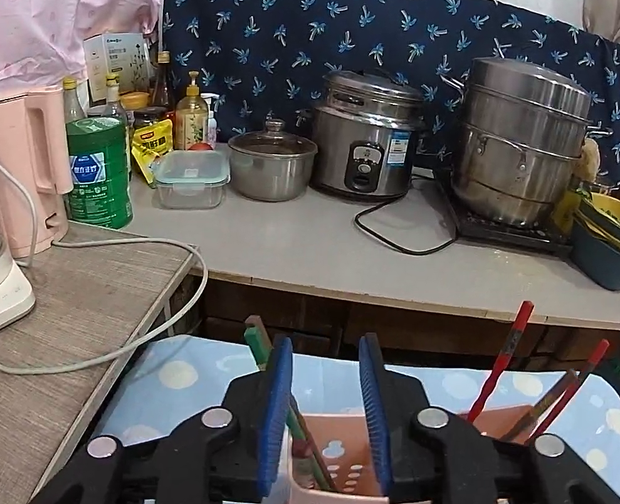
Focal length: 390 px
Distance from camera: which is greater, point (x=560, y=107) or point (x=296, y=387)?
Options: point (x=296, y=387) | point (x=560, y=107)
point (x=560, y=107)
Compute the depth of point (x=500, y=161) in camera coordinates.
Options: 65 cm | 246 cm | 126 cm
65 cm
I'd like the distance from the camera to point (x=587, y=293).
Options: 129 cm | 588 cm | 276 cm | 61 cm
61 cm
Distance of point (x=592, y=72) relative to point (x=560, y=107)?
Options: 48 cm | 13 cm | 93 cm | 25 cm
48 cm
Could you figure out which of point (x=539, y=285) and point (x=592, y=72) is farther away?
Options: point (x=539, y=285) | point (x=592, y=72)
point (x=592, y=72)
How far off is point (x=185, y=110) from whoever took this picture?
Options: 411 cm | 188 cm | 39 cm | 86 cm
86 cm
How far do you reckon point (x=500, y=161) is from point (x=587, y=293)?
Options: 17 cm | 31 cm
31 cm
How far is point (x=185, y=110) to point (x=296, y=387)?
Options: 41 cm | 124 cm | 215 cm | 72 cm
72 cm
